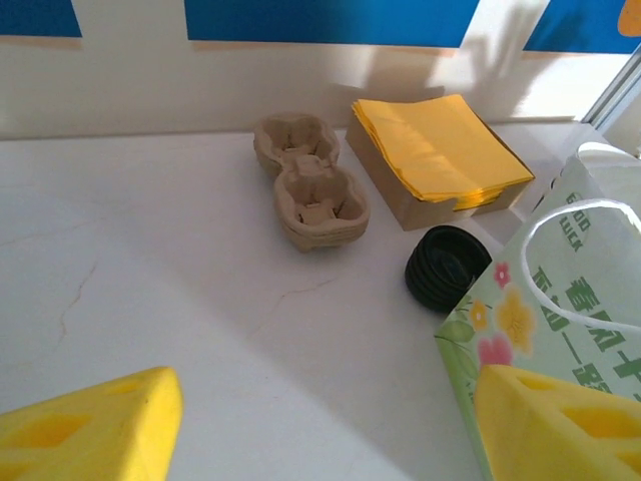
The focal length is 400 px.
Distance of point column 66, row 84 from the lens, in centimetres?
Looks like 51.5 cm.
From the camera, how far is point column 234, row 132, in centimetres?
About 63.1 cm.
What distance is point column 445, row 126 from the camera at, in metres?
Maybe 0.606 m.
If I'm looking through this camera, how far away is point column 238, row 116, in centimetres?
62.1 cm or so.
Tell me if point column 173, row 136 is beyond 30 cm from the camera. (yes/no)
Yes
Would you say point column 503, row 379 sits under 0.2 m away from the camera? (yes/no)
Yes
